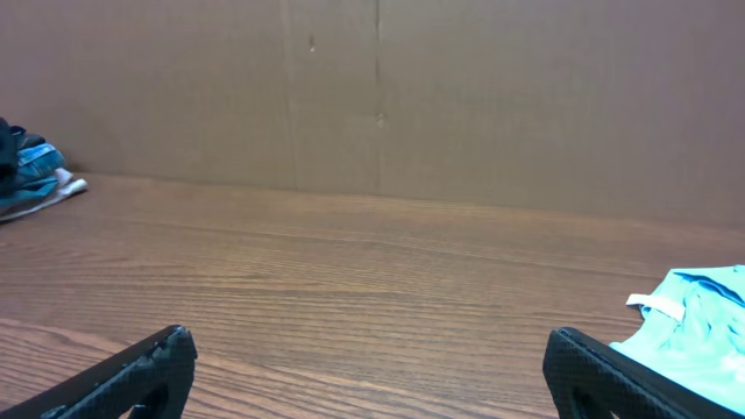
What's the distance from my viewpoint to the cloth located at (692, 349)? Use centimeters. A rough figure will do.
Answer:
33 cm, roughly.
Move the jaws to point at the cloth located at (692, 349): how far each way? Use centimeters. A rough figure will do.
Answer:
28 cm right and 18 cm down.
